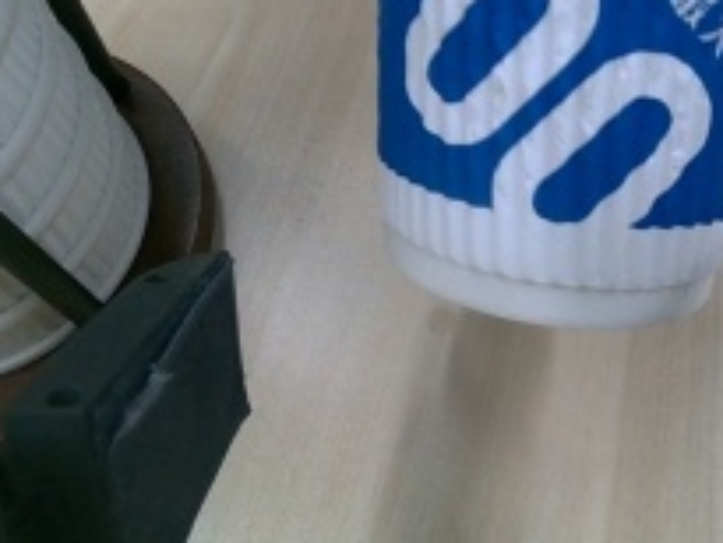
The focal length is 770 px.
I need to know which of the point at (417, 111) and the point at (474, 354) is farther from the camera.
point at (474, 354)
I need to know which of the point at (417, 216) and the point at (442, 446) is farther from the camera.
point at (442, 446)
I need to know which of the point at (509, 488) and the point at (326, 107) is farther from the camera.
point at (326, 107)
